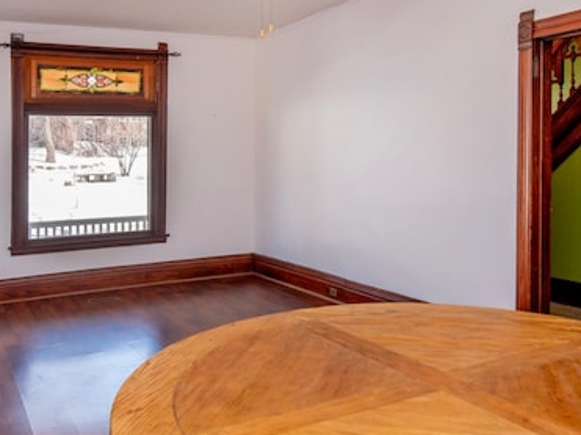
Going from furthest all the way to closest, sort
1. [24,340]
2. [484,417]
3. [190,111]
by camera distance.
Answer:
[190,111] → [24,340] → [484,417]

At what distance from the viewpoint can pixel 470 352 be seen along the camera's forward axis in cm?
165

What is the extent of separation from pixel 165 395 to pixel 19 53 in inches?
199

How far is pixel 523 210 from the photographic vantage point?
353 centimetres

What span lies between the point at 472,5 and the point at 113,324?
135 inches

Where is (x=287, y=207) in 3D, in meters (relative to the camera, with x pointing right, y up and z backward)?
(-0.03, 0.10, -6.19)

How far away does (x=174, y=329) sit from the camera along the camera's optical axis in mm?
4836

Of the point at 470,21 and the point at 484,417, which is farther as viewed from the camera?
the point at 470,21

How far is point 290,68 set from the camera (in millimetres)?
5982

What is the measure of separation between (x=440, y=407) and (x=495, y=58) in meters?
2.86

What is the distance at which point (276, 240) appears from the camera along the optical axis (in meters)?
6.43

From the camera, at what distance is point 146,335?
4.69 meters

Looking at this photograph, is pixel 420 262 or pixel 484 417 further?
pixel 420 262

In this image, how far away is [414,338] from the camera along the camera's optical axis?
1.78m

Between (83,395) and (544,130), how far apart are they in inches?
114

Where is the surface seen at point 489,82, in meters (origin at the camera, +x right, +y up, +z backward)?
(1.19, 0.81, -3.74)

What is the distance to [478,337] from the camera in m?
1.78

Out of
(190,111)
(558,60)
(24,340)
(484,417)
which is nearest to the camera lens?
(484,417)

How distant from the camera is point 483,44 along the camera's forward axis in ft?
12.4

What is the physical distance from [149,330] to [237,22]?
286 centimetres

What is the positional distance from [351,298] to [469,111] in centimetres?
193

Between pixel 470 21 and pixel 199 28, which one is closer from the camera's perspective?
pixel 470 21

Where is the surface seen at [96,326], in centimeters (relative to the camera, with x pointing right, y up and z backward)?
(-146, -81, -494)
